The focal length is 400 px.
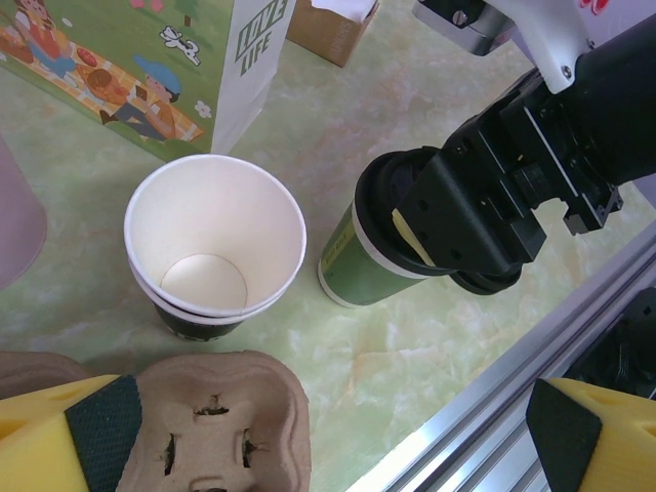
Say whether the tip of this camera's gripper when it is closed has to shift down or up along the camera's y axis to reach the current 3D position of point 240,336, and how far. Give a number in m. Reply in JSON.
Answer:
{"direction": "down", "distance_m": 0.039}

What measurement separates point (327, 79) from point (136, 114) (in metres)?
0.227

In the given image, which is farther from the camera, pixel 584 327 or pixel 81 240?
pixel 584 327

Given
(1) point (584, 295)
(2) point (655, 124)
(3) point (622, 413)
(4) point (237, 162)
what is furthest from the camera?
(1) point (584, 295)

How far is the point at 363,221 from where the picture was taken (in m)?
0.239

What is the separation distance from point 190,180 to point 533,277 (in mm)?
378

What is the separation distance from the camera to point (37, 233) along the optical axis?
273 millimetres

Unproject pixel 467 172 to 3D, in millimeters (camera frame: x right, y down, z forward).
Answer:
(59, -31, 170)

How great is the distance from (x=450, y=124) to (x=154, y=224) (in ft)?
1.313

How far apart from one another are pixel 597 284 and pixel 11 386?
54.8 centimetres

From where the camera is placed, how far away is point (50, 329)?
0.871 ft

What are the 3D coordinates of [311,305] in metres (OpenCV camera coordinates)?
(-0.014, 0.050, 0.336)

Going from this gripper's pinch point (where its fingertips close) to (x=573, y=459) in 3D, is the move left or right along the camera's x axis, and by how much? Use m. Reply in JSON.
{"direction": "right", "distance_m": 0.047}

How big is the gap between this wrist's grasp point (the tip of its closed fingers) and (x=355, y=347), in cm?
24.5

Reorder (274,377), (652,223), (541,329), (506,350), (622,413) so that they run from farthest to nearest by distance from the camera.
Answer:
(652,223)
(541,329)
(506,350)
(274,377)
(622,413)

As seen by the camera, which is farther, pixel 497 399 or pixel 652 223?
pixel 652 223

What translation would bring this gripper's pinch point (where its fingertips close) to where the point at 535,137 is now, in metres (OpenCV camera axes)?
(0.077, -0.070, 0.055)

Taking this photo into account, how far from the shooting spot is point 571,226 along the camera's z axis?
0.165 meters

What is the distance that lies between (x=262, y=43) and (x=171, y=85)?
0.075m

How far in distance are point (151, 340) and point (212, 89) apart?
0.584ft

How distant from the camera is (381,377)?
0.330 meters

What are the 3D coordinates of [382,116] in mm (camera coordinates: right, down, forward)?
(64, -150, 466)

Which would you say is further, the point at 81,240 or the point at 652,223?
the point at 652,223

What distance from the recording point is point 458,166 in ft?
0.559

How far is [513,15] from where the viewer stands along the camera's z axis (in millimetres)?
155

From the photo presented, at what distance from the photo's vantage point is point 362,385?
32.2 centimetres

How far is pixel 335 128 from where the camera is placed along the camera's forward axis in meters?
0.433
